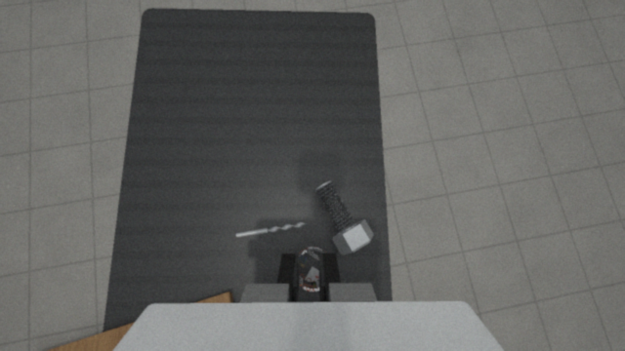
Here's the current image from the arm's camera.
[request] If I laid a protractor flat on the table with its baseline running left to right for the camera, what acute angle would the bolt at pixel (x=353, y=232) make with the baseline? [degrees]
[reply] 60
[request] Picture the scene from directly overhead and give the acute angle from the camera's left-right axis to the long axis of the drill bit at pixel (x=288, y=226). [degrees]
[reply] 9
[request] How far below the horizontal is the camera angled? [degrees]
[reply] 79
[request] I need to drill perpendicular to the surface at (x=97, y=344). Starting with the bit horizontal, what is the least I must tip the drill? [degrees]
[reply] 65
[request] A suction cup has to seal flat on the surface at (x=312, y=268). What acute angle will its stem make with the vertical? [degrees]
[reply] 0
